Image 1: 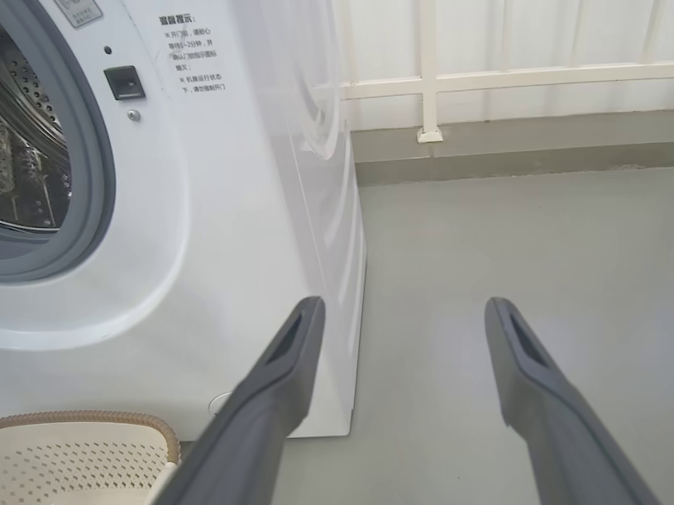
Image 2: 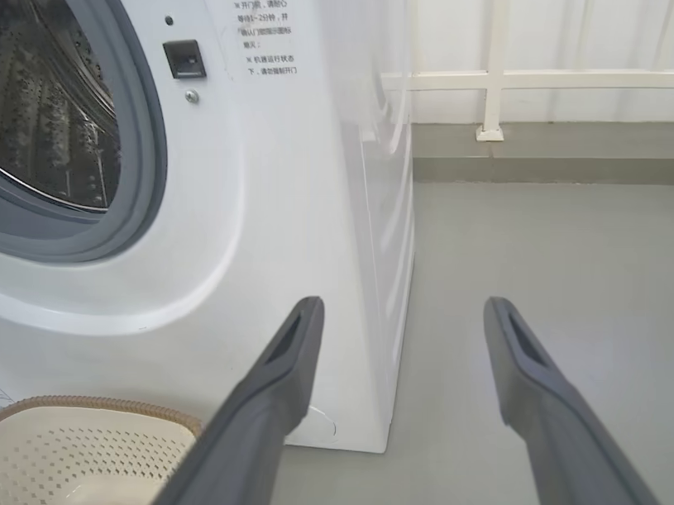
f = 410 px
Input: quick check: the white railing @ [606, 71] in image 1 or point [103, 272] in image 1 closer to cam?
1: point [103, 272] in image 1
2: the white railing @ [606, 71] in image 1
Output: 1: point [103, 272] in image 1
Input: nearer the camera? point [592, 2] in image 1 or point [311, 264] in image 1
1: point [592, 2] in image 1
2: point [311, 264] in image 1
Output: 2: point [311, 264] in image 1
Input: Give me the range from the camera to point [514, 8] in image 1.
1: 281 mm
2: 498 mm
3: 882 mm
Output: 3: 882 mm
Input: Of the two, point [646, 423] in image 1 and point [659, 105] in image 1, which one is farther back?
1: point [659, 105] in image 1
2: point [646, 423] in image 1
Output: 1: point [659, 105] in image 1
